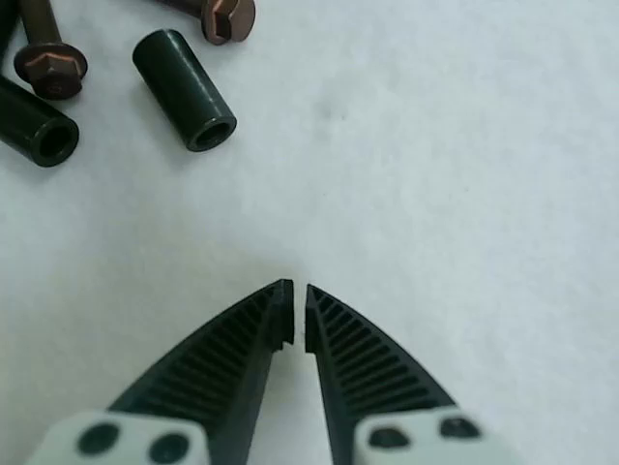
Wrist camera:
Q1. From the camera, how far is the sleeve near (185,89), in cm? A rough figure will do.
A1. 15cm

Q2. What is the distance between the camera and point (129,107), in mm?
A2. 158mm

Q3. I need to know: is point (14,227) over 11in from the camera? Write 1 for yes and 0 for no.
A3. 0

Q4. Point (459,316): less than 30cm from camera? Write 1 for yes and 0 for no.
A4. 1

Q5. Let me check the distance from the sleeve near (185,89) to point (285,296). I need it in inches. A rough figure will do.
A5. 3in

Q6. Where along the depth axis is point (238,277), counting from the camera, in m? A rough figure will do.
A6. 0.15m

